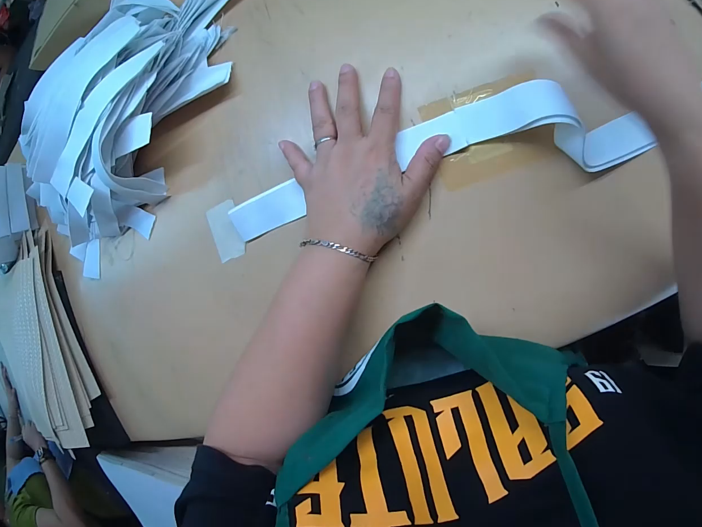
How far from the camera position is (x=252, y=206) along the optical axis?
0.30 m

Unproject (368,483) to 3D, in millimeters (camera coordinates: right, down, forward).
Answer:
(5, 121, 164)

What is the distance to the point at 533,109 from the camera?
0.20 m

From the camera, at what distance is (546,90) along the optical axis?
0.604ft

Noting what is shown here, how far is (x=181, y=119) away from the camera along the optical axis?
311 millimetres

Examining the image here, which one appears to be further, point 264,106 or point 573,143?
point 264,106

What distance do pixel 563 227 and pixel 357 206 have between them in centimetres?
16.1

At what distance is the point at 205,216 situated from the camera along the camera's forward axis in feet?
1.06

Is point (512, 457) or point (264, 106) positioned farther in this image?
point (264, 106)

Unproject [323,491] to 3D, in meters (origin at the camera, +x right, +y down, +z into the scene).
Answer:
(-0.020, 0.127, 0.165)

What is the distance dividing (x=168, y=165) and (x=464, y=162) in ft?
0.96

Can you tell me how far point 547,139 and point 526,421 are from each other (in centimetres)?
20.5

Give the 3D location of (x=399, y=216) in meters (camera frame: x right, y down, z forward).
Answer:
(0.034, -0.033, 0.243)

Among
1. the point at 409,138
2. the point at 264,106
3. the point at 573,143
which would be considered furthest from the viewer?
the point at 264,106

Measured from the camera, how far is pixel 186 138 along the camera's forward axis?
314 millimetres

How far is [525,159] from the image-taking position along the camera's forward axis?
0.772 feet

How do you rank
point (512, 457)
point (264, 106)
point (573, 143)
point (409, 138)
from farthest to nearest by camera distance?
1. point (264, 106)
2. point (409, 138)
3. point (573, 143)
4. point (512, 457)

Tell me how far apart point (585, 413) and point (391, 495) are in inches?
4.60

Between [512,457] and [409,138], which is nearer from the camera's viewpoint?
[512,457]

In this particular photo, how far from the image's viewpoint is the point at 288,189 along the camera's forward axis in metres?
0.29

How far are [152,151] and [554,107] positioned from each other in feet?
1.26

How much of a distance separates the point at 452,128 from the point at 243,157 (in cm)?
18.5

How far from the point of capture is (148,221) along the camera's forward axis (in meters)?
0.34
